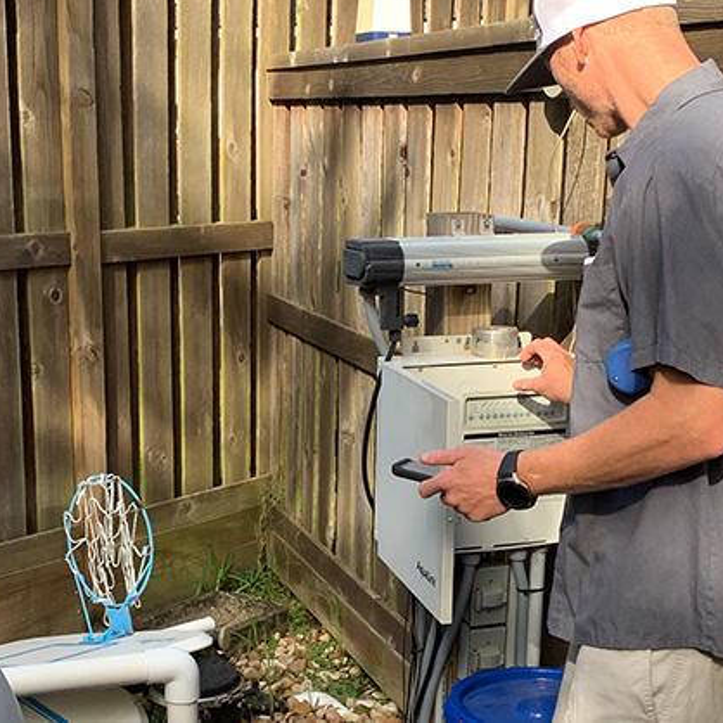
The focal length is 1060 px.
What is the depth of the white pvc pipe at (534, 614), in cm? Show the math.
Edges: (538, 549), (533, 666)
Actual size ≈ 29.2 cm
Size in pixels = sqrt((538 - 533)^2 + (666 - 549)^2) = 117 px
Depth = focal length * actual size / size in pixels = 1060 * 29.2 / 117 = 264.5 cm
